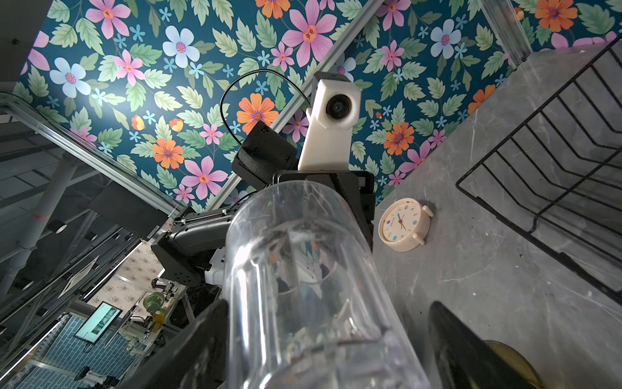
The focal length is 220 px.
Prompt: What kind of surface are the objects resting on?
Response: A grey, stone-like tabletop

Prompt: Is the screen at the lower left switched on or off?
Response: The screen is on, as it is glowing.

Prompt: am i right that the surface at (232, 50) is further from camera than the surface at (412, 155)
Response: no

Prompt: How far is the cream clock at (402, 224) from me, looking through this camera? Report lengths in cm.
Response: 53.3 centimeters

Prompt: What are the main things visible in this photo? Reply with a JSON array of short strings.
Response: ["clear plastic cup or container", "small round clock", "black wire rack", "white camera with a cable", "robot arm", "floral backdrop", "lit screen"]

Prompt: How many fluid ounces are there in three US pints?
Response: Three US pints contain 48 US fluid ounces.

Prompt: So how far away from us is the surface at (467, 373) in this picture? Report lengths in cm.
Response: 6.6 centimeters

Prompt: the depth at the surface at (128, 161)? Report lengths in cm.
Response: 66.2 centimeters

